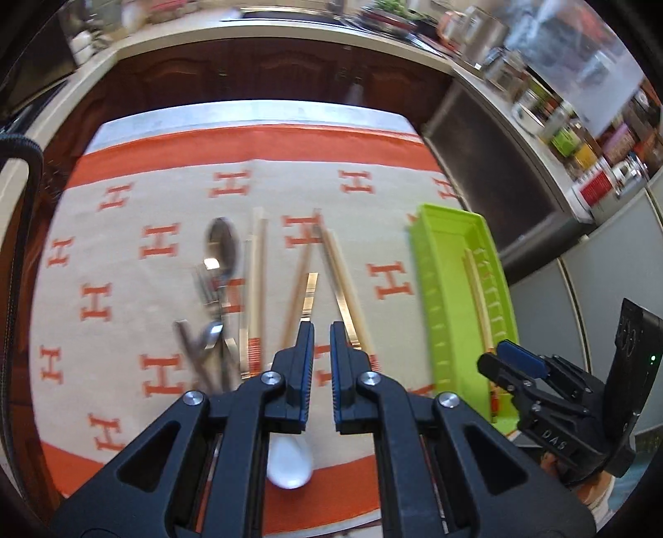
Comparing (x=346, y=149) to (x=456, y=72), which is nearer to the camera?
(x=346, y=149)

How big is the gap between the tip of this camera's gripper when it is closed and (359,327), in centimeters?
13.6

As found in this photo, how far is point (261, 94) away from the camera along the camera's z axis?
647 millimetres

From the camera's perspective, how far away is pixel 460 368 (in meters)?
0.257

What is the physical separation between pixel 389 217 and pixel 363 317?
0.482ft

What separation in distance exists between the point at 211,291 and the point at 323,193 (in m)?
0.188

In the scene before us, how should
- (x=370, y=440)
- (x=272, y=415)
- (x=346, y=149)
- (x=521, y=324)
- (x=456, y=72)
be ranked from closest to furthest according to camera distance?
(x=272, y=415) < (x=370, y=440) < (x=346, y=149) < (x=521, y=324) < (x=456, y=72)

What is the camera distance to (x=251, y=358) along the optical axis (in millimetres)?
218

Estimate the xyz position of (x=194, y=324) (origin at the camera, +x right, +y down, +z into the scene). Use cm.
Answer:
(-12.8, 6.4, 22.2)

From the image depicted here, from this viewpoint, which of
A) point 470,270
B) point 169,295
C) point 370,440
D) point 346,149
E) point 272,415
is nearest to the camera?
point 272,415

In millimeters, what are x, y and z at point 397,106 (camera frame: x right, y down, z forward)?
(269, -568, 792)

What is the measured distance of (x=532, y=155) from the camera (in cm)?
45.6

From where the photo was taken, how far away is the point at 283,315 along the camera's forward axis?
0.247 meters

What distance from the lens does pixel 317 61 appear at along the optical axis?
23.21 inches

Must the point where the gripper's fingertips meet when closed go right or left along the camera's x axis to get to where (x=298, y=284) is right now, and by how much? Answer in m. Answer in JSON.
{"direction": "left", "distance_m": 0.028}

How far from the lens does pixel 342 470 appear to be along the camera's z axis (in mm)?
185

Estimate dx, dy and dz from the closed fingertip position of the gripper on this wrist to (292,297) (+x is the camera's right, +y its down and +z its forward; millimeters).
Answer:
(-33, 4, 127)

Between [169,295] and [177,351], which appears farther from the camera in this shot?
[169,295]

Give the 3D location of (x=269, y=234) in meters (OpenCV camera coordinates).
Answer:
(-0.064, -0.029, 0.284)

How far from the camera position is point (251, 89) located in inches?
24.49

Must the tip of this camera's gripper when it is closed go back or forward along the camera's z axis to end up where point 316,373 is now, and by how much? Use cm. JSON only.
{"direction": "forward", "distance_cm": 9.8}

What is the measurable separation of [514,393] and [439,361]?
11.6cm

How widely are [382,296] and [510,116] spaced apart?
0.715m

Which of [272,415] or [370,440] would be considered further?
[370,440]

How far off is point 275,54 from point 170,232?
623 mm

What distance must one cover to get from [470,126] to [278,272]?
79.9cm

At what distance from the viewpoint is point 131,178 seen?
0.275m
